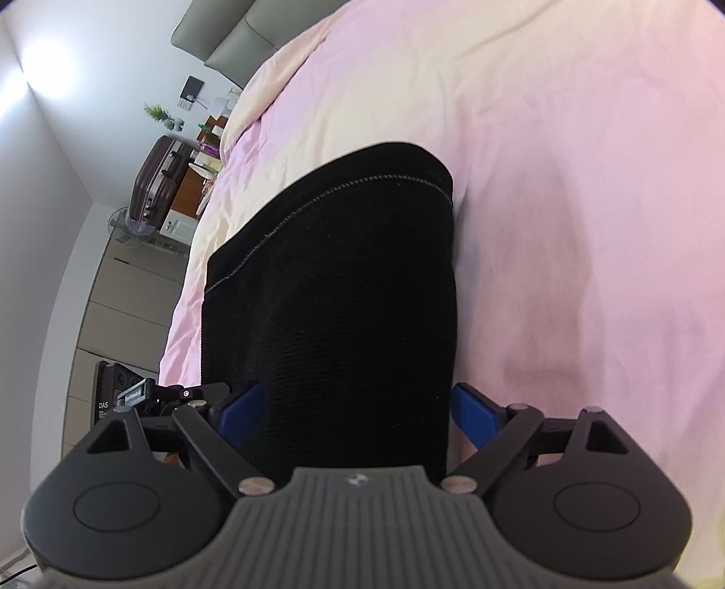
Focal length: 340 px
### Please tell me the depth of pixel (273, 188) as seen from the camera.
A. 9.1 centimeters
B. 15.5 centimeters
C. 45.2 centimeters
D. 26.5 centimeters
C

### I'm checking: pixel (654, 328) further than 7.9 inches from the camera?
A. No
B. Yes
A

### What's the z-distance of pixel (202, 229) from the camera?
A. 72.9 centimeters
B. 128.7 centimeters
A

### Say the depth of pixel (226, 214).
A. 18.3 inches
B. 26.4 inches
B

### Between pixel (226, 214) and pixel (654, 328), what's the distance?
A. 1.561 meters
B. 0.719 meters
B

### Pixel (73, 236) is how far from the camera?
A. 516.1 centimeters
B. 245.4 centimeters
B

